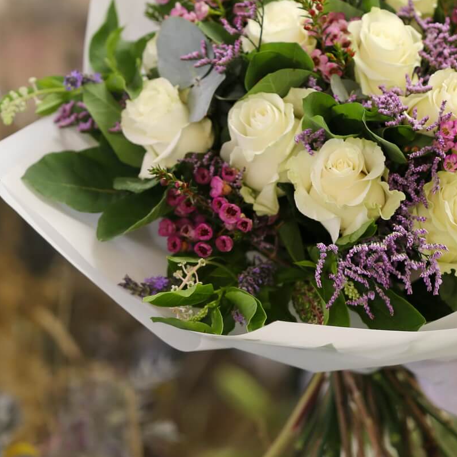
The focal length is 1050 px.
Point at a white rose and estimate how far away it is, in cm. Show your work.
Position in the image: (261, 145)
Opposite edges: (261, 93), (261, 213)
Apparent size = 213 − 93 = 120 px
True size ≈ 6.6 cm
Depth = focal length × true size / apparent size = 1050 × 6.6 / 120 = 57.8 cm
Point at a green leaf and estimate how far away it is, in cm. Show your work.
Position in the image: (74, 179)
Opposite edges: (25, 171), (120, 191)
Apparent size = √((120 − 25)² + (191 − 171)²) = 97 px
True size ≈ 5.9 cm
Depth = focal length × true size / apparent size = 1050 × 5.9 / 97 = 63.9 cm
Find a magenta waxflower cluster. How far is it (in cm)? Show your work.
Position in the image: (201, 223)
Opposite edges: (177, 253), (233, 168)
Apparent size = √((233 − 177)² + (253 − 168)²) = 102 px
True size ≈ 5.8 cm
Depth = focal length × true size / apparent size = 1050 × 5.8 / 102 = 59.7 cm
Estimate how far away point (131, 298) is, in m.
0.605
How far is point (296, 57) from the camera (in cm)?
58.9
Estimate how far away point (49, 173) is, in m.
0.628
